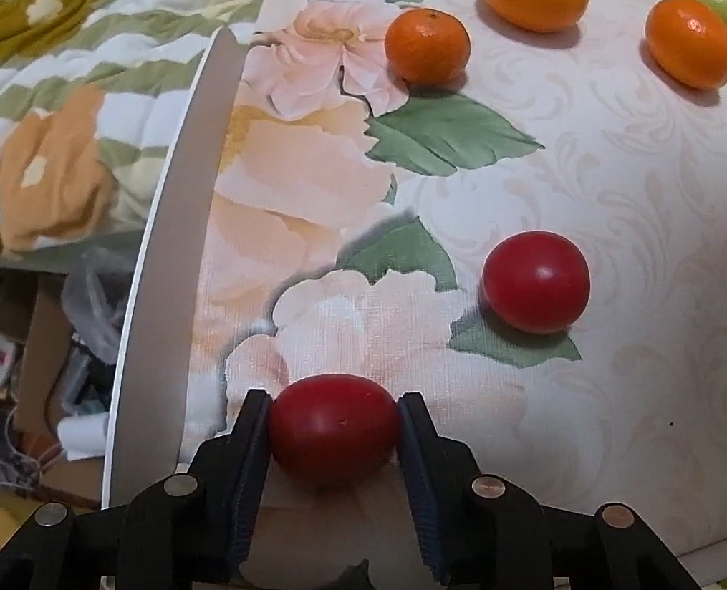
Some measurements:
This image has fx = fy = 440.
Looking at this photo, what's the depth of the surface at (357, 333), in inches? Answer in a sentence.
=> Relative to the camera, the surface at (357, 333) sits at a depth of 5.4 inches.
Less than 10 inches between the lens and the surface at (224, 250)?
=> Yes
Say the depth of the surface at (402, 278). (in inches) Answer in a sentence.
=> The estimated depth of the surface at (402, 278) from the camera is 5.6 inches.
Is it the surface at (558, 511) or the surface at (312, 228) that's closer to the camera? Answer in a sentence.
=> Comparing the surface at (558, 511) with the surface at (312, 228), the nearer to the camera is the surface at (558, 511).
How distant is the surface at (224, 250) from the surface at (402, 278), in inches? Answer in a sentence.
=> The vector from the surface at (402, 278) to the surface at (224, 250) has a length of 2.4 inches.
